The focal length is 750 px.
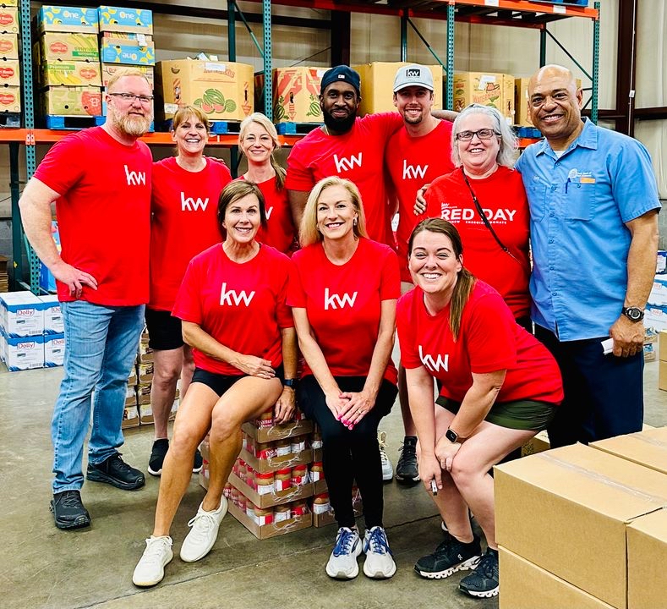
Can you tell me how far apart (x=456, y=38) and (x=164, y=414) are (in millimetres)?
8798

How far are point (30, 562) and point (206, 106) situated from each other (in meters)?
5.01

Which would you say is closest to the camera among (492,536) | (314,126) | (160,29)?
(492,536)

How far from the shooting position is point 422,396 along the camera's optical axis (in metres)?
2.95

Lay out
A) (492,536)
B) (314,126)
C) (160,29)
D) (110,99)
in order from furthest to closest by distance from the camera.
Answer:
(160,29)
(314,126)
(110,99)
(492,536)

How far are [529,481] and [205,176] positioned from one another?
232cm

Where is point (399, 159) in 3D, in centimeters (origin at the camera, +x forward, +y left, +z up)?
(387, -34, 74)

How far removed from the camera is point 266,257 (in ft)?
11.0

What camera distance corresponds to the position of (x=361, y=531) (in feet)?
10.9

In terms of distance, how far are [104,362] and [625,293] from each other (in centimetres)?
238

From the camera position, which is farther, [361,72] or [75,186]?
[361,72]

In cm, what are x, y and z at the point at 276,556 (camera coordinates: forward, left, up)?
(314, 24, -105)

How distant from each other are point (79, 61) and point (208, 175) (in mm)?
3567

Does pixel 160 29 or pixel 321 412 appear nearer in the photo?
pixel 321 412

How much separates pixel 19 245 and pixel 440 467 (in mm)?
6583

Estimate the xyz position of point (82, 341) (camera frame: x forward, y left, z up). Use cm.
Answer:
(339, 113, -17)

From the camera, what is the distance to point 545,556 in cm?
221

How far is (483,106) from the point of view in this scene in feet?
10.2

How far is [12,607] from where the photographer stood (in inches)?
109

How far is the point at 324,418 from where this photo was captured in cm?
312

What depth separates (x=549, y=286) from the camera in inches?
117

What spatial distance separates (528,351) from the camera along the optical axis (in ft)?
9.50

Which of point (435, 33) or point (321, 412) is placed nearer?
point (321, 412)
